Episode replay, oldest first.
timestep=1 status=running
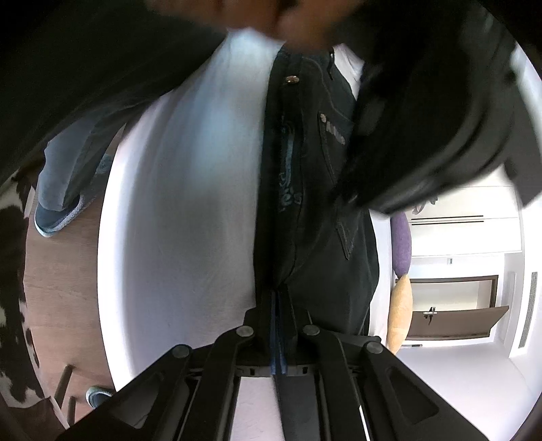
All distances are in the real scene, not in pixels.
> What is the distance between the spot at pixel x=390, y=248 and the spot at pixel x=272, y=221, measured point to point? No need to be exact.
99cm
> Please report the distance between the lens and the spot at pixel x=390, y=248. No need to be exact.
92cm
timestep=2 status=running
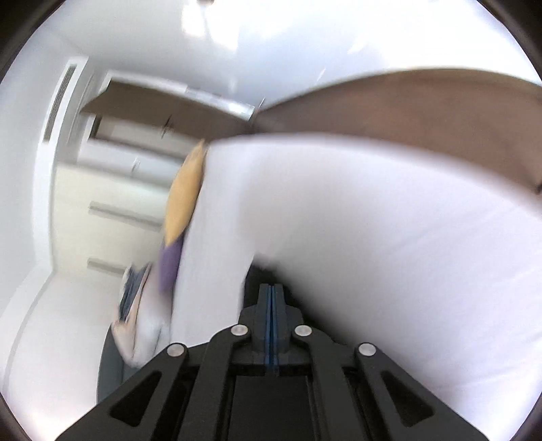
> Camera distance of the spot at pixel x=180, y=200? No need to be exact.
87cm
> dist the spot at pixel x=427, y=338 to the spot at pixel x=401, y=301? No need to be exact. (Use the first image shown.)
234cm
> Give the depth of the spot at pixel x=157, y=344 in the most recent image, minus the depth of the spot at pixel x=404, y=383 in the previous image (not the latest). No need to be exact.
99cm
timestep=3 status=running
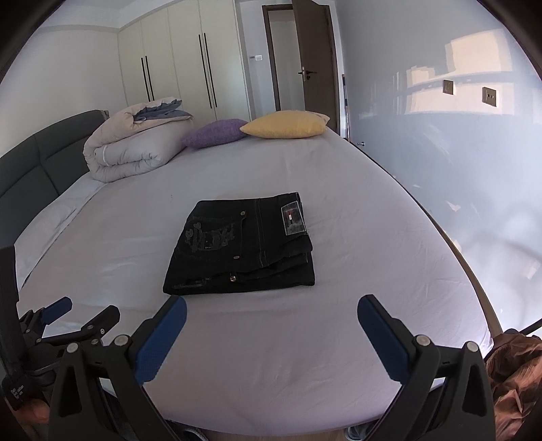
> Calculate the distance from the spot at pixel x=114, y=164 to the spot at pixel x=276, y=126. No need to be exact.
94cm
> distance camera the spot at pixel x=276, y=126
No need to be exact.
93cm
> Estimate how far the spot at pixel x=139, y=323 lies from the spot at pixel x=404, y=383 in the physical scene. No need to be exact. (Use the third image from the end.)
12cm
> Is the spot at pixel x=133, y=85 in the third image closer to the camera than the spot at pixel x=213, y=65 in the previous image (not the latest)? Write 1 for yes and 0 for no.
0
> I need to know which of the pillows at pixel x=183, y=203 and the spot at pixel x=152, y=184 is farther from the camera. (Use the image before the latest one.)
the spot at pixel x=152, y=184
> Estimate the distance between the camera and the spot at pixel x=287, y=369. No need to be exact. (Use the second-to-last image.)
7cm
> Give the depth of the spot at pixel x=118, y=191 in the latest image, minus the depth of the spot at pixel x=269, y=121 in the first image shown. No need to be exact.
67cm
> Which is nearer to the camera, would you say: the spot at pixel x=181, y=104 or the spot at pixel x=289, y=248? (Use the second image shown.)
the spot at pixel x=289, y=248
